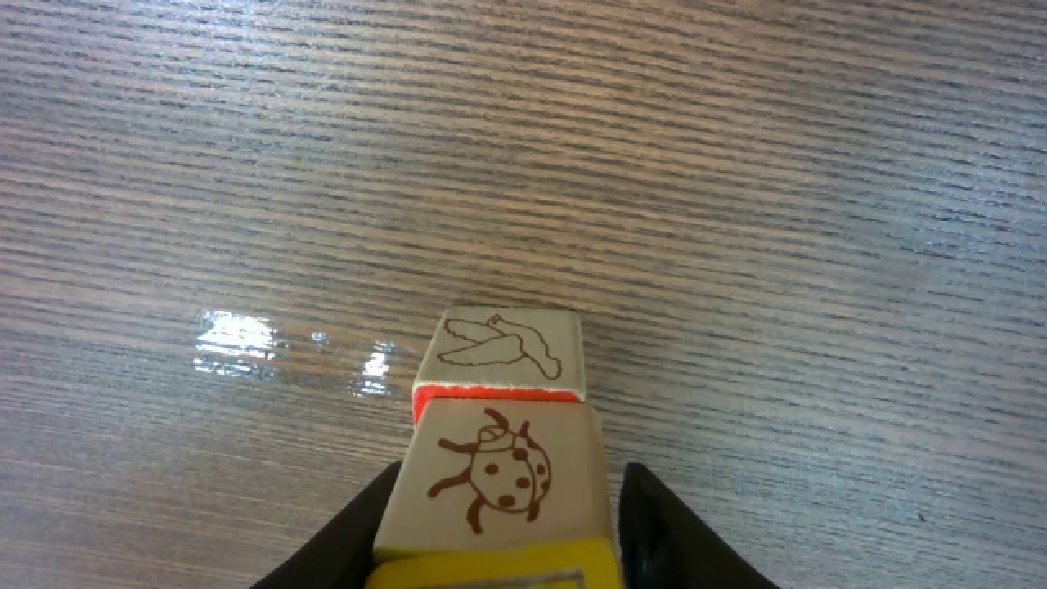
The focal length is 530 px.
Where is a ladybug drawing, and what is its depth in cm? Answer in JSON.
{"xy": [507, 473], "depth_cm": 7.6}
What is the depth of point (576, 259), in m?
0.111
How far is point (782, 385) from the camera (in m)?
0.120
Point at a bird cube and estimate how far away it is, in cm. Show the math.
Position in the image: (503, 354)
Endpoints: (421, 367), (581, 346)
Apparent size = √((581 − 421)² + (367 − 346)²) = 161 px
Actual size ≈ 3.1 cm
Distance = focal length × actual size / apparent size = 530 × 3.1 / 161 = 10.2 cm
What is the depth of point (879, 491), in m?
0.130
